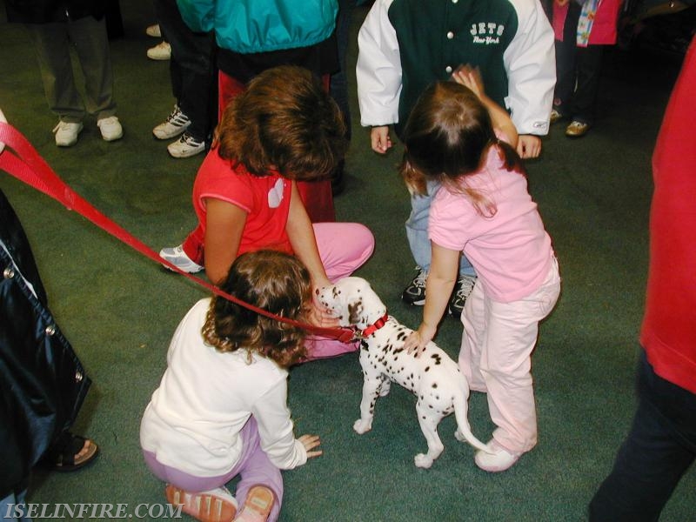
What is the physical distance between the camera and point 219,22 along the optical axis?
7.02 ft

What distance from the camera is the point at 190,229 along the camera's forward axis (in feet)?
9.50

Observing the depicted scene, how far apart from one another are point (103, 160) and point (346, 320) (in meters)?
2.17

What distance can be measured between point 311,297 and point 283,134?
1.41ft

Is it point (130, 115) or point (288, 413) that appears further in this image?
point (130, 115)

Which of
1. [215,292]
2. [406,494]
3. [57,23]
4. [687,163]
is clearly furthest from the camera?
[57,23]

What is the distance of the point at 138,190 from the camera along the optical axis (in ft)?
10.4

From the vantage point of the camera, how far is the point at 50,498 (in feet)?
5.87

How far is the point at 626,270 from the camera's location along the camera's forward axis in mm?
2623

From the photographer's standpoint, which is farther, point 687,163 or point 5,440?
point 5,440

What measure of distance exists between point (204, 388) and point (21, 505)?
17.7 inches

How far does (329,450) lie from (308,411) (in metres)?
0.16

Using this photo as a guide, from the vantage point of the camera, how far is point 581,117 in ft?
11.8

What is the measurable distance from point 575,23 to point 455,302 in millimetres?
1873

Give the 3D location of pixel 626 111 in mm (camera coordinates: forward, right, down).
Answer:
(3875, 1716, -918)

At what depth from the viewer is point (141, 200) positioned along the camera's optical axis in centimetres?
309

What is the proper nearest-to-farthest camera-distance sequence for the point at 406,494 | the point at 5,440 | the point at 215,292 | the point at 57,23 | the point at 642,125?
the point at 5,440
the point at 215,292
the point at 406,494
the point at 57,23
the point at 642,125

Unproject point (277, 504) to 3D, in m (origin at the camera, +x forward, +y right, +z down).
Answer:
(1.73, -0.19, 0.67)

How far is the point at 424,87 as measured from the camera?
6.40ft

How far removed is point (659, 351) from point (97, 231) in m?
2.43

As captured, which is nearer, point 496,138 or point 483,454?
point 496,138

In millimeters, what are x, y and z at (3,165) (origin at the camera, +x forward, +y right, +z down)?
(999, -546, -151)

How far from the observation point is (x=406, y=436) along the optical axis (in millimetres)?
1979
